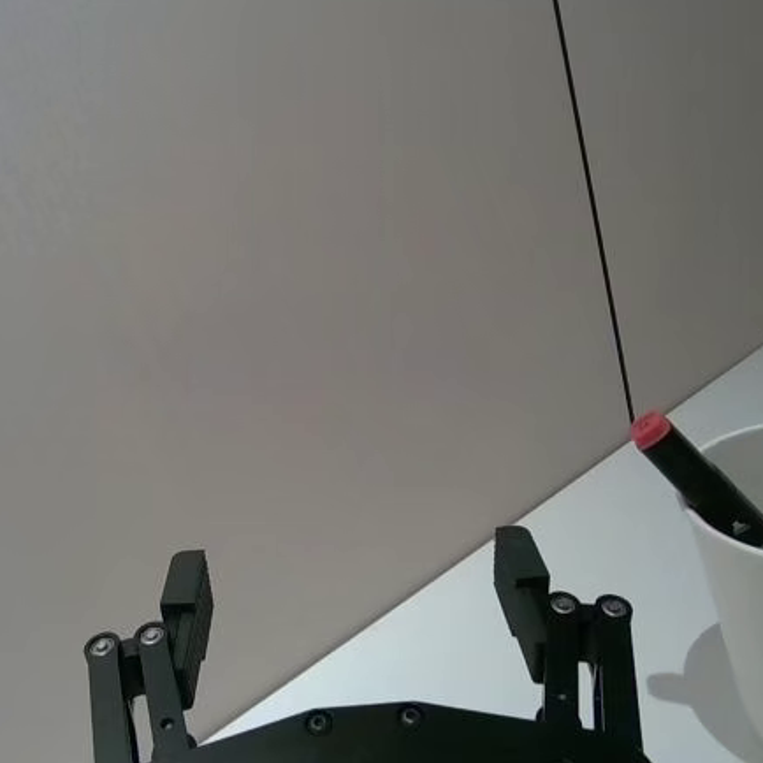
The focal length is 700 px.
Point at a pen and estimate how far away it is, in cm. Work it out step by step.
Location: (705, 491)
Endpoints: (695, 509), (727, 477)
Span in the image = √((727 − 695)² + (509 − 477)²) = 45 px
True span ≈ 1.6 cm
Distance from the camera = focal length × true span ÷ span in the image = 700 × 1.6 ÷ 45 = 24.9 cm
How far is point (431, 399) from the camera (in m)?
0.408
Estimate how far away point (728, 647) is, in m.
0.267
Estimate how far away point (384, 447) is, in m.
0.395
